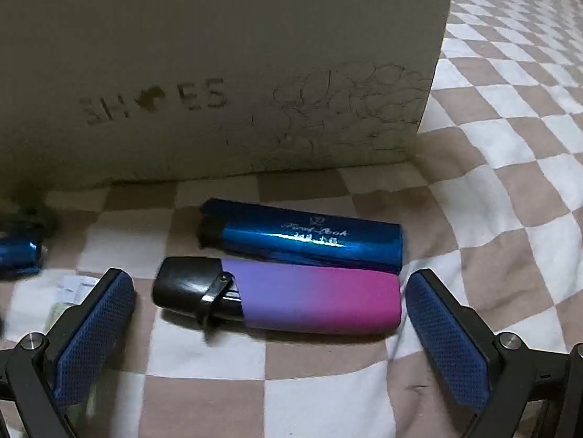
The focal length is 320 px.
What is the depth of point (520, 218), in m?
0.113
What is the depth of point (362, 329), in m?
0.089
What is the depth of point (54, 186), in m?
0.153
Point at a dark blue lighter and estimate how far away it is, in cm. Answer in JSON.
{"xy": [272, 233], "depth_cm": 11.8}
